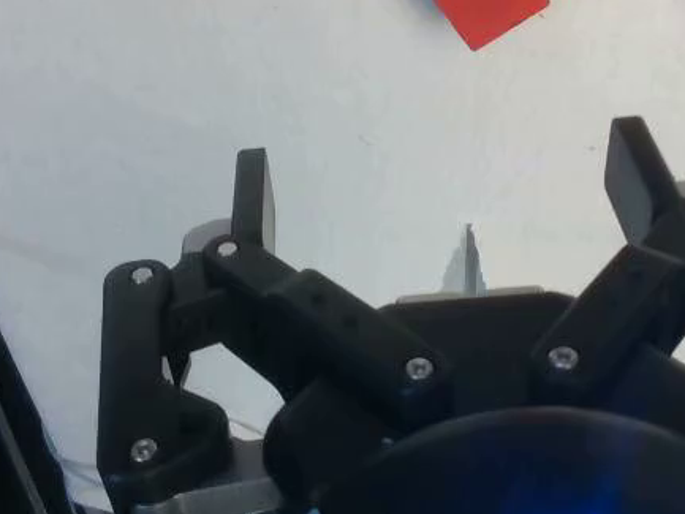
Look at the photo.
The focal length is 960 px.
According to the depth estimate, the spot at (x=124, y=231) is 705 millimetres from the camera.
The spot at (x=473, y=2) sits 523 millimetres from the camera.
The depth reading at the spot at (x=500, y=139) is 648 millimetres.
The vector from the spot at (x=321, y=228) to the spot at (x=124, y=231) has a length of 146 millimetres.
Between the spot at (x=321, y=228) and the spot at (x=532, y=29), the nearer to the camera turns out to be the spot at (x=532, y=29).
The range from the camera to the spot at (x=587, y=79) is 616 millimetres.
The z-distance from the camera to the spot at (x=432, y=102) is 627 millimetres.
